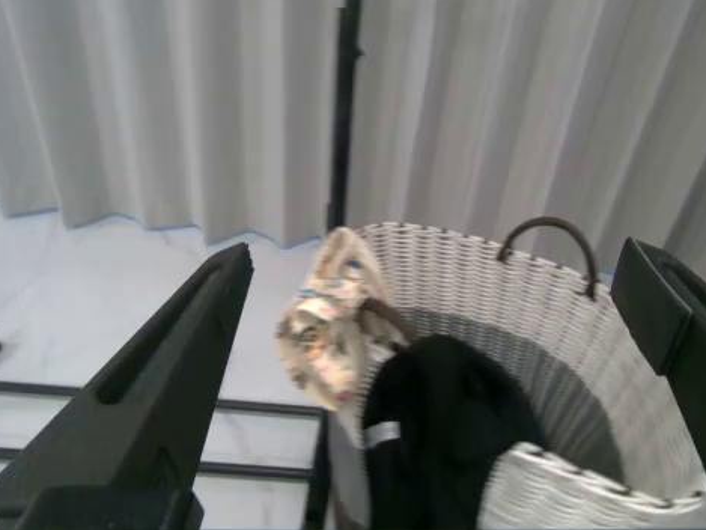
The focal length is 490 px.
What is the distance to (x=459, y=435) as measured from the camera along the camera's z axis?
1.256ft

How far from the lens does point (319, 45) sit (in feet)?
4.053

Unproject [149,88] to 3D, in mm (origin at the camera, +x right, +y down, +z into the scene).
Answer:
(-533, -468, 1337)

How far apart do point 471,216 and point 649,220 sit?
21.80 inches

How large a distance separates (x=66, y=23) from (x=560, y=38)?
1233 millimetres

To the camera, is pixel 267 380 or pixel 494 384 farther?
pixel 267 380

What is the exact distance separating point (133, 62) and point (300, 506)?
114.2 centimetres

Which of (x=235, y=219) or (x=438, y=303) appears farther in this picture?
(x=235, y=219)

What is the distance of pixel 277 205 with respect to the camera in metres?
1.471

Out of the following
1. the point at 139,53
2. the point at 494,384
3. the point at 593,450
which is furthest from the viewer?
the point at 139,53

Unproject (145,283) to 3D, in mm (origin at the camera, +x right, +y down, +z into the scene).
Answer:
(-522, 48, 1285)

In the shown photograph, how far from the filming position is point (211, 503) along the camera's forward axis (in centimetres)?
80.4

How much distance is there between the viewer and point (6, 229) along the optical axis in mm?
1408

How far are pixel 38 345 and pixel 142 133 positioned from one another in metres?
0.626

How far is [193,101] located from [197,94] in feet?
0.082

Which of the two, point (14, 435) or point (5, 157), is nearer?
point (14, 435)

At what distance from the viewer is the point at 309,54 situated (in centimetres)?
124.8

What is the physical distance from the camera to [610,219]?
1.428m

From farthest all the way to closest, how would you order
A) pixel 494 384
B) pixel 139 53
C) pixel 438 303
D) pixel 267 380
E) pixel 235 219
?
pixel 235 219, pixel 139 53, pixel 267 380, pixel 438 303, pixel 494 384

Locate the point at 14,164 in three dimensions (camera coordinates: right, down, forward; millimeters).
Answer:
(-954, -283, 1461)

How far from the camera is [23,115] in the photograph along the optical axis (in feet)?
4.612

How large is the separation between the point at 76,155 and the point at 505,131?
3.965 ft

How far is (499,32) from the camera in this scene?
46.21 inches
